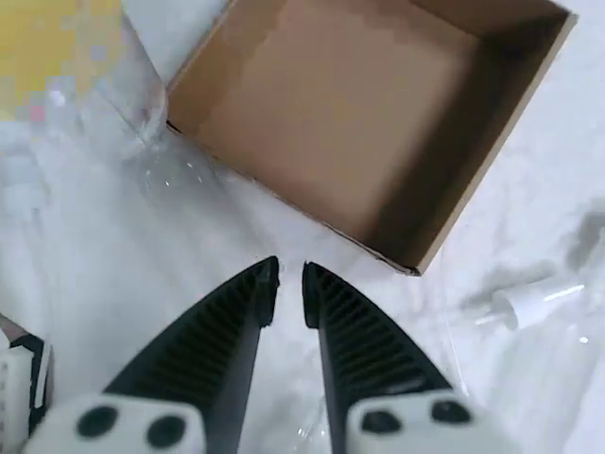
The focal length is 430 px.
What's the distance from my viewpoint to point x=3, y=374 (cm)? 23.5 cm
dist point x=502, y=164 to point x=543, y=402 (cm)? 13.7 cm
From where the camera is, is point x=112, y=411 the more distant one compared to point x=502, y=164? No
Tell me how far into the scene point x=543, y=402 sits, measured from the camera. Give it in cm. 23.5 cm
Would point x=457, y=191 be farther from the viewpoint than point x=30, y=203? No
Has point x=267, y=383 got more than 20 cm of space between it and the camera? Yes
